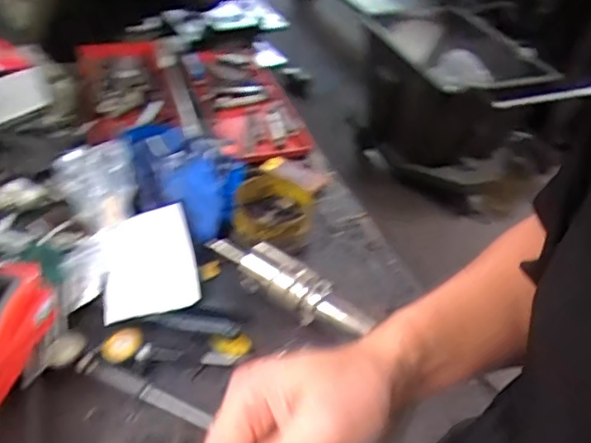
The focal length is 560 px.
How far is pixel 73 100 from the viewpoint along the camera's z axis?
93.7 centimetres

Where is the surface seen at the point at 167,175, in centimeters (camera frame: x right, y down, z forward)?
(-17.1, -6.1, 74.3)

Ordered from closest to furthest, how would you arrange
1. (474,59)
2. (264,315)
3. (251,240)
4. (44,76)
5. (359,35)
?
(264,315)
(251,240)
(44,76)
(474,59)
(359,35)

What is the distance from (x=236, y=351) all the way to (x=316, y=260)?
18.5 centimetres

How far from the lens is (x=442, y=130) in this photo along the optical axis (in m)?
1.872

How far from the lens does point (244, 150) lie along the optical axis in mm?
884

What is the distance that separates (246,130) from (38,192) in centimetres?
33.9

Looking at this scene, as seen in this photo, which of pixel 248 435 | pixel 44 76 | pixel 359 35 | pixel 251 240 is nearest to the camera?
pixel 248 435

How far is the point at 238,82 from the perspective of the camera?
1059mm

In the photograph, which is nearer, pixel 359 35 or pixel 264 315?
pixel 264 315

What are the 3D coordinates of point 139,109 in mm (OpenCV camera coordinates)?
(-272, -195, 970)

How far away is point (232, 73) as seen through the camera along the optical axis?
1.077 m

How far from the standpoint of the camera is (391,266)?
761 millimetres

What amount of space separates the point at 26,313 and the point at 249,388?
346mm

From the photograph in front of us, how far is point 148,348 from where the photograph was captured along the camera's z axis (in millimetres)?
628

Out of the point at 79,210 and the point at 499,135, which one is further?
the point at 499,135

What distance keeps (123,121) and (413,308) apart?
716mm

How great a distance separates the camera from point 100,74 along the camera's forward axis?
983 mm

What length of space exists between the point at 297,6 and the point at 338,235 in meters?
2.032

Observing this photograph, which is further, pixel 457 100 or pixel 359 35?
pixel 359 35

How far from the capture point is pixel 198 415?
57.7 cm

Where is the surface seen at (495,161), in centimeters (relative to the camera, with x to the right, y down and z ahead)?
(68.3, -20.4, 189.4)

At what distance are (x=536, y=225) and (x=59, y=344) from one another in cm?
50.2
